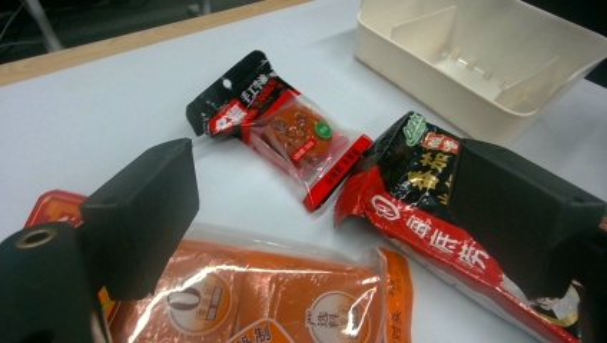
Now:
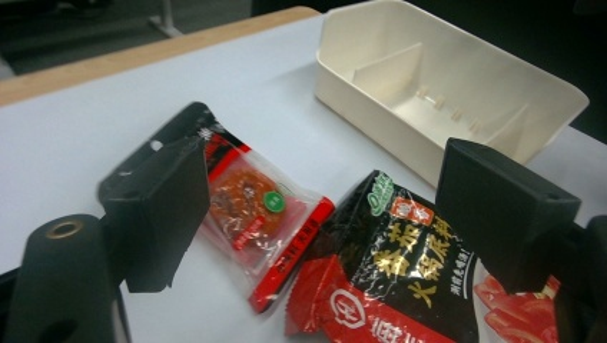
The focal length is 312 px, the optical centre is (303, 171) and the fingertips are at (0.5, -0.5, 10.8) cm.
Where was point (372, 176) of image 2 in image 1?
[407, 115]
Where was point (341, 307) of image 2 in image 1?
[380, 207]
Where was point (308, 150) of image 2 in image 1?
[349, 99]
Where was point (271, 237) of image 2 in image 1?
[320, 159]
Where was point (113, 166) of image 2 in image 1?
[196, 96]
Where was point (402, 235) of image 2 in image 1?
[433, 160]
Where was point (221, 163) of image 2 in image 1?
[278, 100]
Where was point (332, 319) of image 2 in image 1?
[373, 212]
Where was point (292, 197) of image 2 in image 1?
[336, 132]
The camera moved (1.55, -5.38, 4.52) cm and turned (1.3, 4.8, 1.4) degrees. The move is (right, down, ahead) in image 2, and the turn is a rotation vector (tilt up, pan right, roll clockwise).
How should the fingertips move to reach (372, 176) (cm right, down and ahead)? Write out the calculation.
Match in image 1: (407, 115)
Lens distortion: small
With the camera's turn undone = (407, 115) rotated by (-1.3, -4.8, -1.4) degrees = (377, 121)
Disparity in y = 121 - 176 = -55 px
Pixels from centre = 121 - 171 = -50 px
Depth = (focal length * move down - pixels from centre * move ahead) / disparity = (312 * (-5.38) - (-50) * 4.52) / (-55) = (-1678.56 - (-226)) / (-55) = -1452.56 / (-55) = 26.4 cm
Right of the camera = (x - centre x) * depth / focal length = (372 - 303) * 26.4 / 312 = 5.8 cm
Down from the camera = (y - centre y) * depth / focal length = (176 - 171) * 26.4 / 312 = 0.4 cm
From the fingertips = (right, down, depth) - fingertips = (5.8, 0.4, 26.4) - (0.5, -0.5, 10.8) = (5.3, 0.9, 15.6) cm
Between the fingers? no
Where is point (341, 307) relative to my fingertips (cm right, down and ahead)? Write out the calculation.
Match in image 1: (380, 207)
Lens distortion: small
With the camera's turn undone = (380, 207) rotated by (-1.3, -4.8, -1.4) degrees = (354, 212)
Disparity in y = 212 - 307 = -95 px
Pixels from centre = 212 - 171 = 41 px
Depth = (focal length * move down - pixels from centre * move ahead) / disparity = (312 * (-5.38) - 41 * 4.52) / (-95) = (-1678.56 - 185.32) / (-95) = -1863.88 / (-95) = 19.6 cm
Right of the camera = (x - centre x) * depth / focal length = (341 - 303) * 19.6 / 312 = 2.4 cm
Down from the camera = (y - centre y) * depth / focal length = (307 - 171) * 19.6 / 312 = 8.5 cm
From the fingertips = (right, down, depth) - fingertips = (2.4, 8.5, 19.6) - (0.5, -0.5, 10.8) = (1.9, 9.0, 8.8) cm
Between the fingers? no
